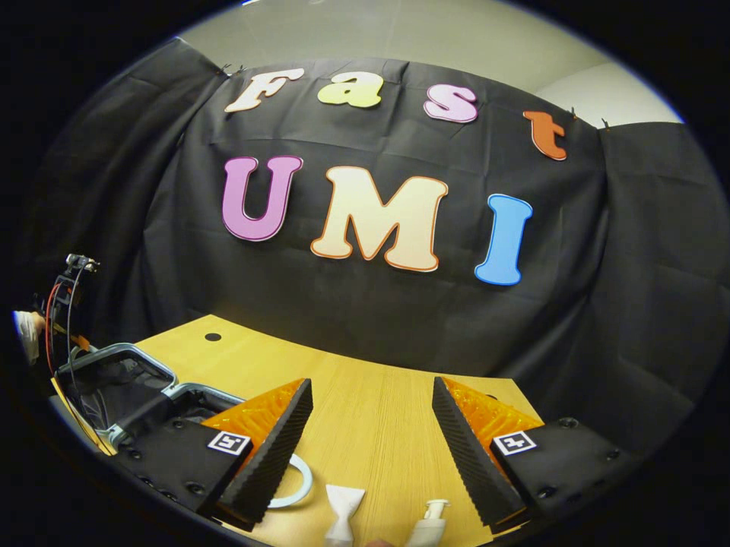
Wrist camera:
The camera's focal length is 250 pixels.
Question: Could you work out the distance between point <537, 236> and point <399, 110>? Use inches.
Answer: Just about 26.6 inches.

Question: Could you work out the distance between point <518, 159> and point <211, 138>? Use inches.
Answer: Just about 46.1 inches.

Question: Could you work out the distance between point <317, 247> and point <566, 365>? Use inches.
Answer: Just about 41.9 inches.

